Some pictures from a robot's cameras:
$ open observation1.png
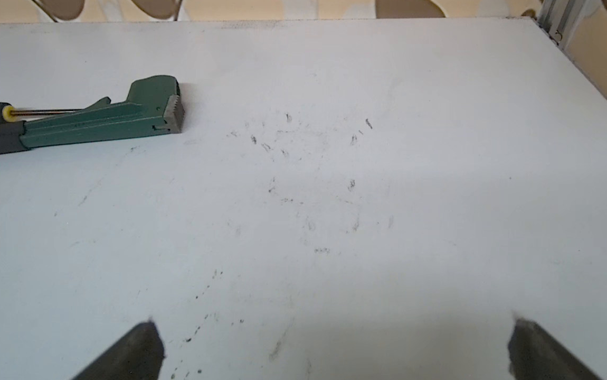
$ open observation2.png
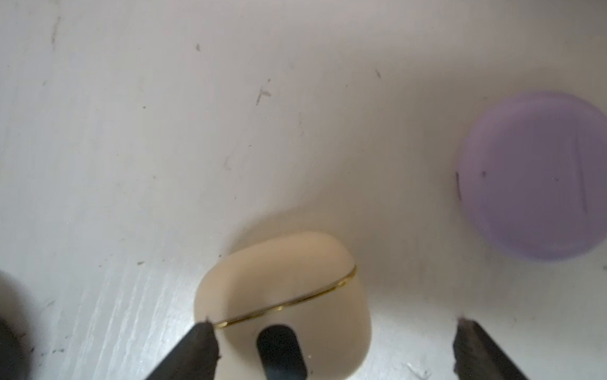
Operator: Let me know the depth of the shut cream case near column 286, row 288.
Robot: 4.4 inches
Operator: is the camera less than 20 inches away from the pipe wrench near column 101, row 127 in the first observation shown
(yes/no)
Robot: yes
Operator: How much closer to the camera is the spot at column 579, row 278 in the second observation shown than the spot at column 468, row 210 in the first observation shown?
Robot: 4.7 inches
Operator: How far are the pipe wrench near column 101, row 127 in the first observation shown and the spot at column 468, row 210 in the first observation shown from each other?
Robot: 11.3 inches
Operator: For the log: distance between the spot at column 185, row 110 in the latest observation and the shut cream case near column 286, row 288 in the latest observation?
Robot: 2.7 inches
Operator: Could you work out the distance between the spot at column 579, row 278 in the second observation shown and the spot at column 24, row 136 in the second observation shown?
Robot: 8.0 inches
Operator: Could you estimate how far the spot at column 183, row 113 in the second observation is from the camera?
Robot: 5.1 inches
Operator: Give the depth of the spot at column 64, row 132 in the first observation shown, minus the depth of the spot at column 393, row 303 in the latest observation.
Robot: 6.6 inches
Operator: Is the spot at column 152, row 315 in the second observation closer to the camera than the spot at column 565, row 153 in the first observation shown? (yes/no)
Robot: yes
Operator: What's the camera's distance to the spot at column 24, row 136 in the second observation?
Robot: 5.5 inches
